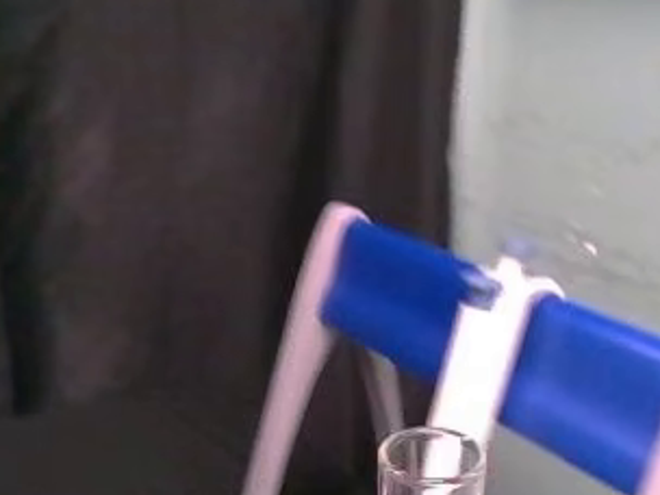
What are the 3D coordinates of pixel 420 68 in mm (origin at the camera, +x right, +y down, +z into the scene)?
(93, -181, 896)

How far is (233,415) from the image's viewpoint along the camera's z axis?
0.838 metres

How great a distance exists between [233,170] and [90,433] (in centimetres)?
29.2

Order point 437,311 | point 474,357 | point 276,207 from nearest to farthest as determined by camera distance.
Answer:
point 474,357, point 437,311, point 276,207

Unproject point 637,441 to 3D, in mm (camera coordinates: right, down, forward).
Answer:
(133, 84, 360)

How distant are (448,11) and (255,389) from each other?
44.7 cm

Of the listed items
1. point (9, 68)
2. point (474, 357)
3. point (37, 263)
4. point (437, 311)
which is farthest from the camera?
point (37, 263)

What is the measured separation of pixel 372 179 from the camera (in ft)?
3.008

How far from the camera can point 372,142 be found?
907 mm

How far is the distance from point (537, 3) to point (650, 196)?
0.229 metres

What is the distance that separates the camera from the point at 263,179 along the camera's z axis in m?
0.886

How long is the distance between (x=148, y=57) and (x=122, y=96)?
0.043 meters

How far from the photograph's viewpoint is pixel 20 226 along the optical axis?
2.571 ft

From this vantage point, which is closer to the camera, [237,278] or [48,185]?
[48,185]

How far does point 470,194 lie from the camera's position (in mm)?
984

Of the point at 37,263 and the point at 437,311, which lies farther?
the point at 37,263

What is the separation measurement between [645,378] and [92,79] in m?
0.584

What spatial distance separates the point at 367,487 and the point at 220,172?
345 millimetres

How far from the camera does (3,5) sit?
0.730 meters

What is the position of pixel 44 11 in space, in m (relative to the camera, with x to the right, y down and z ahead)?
(-0.241, -0.197, 0.750)

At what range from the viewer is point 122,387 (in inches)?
34.73

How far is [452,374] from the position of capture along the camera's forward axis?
0.406m

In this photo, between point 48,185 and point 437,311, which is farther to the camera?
point 48,185
